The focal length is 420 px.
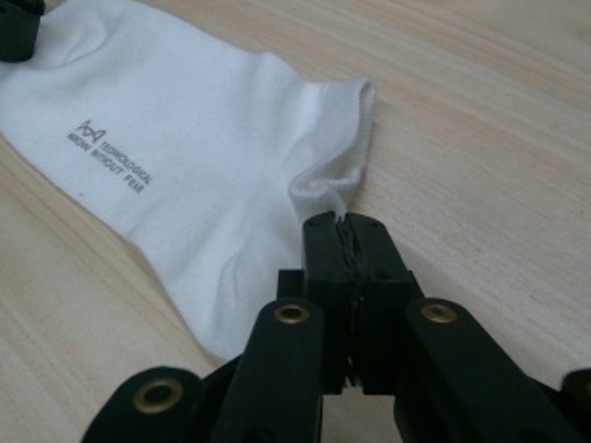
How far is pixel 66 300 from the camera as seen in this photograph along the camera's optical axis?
12.9 centimetres

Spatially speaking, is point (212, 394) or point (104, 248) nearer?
point (212, 394)

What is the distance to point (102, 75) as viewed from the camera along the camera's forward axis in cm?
16.8

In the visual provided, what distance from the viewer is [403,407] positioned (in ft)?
0.238

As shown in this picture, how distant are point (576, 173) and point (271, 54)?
0.360ft

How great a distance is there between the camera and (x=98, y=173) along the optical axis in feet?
0.486

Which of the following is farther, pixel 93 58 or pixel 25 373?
pixel 93 58

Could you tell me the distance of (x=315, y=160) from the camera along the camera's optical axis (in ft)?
0.380

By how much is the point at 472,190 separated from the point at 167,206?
96 millimetres

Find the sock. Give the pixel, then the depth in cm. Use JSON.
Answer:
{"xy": [185, 154], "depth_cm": 14.6}

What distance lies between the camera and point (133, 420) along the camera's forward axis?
0.052 meters

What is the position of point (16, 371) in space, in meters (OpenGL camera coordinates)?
(-0.081, -0.044, -0.122)

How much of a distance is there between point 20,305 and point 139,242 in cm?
4.1

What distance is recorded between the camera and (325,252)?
0.086 m

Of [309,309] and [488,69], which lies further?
[488,69]

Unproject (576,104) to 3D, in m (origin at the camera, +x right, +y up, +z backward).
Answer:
(0.091, 0.038, -0.133)

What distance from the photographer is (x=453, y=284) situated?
0.114 metres

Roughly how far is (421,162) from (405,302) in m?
0.069
